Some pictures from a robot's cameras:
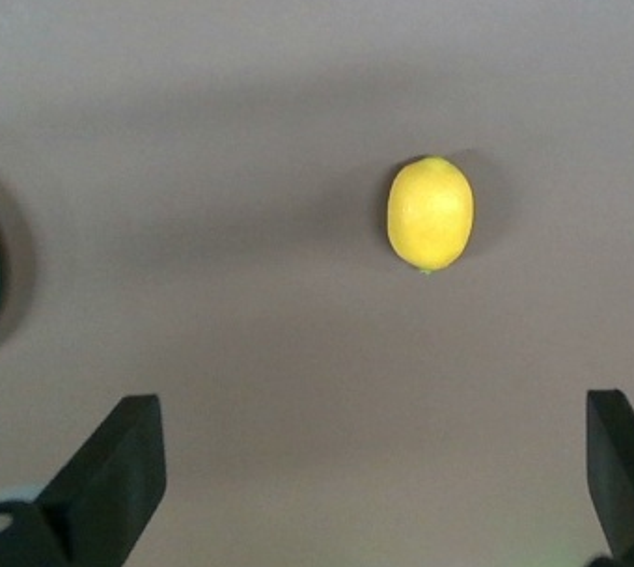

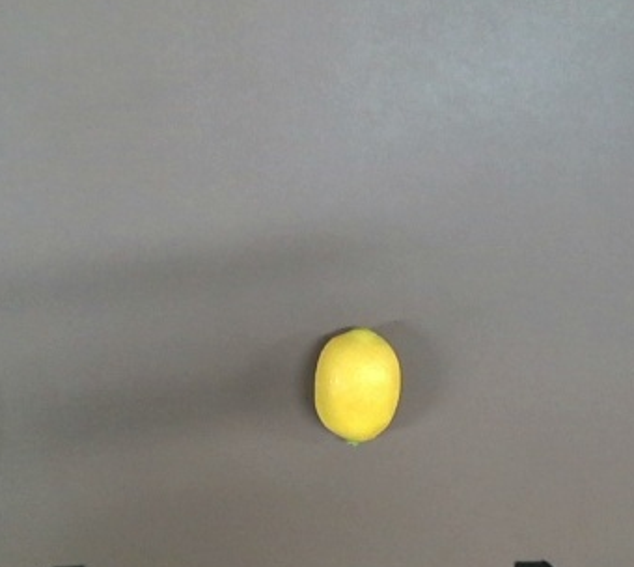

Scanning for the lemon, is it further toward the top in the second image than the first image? no
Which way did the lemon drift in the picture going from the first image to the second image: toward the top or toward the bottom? toward the bottom
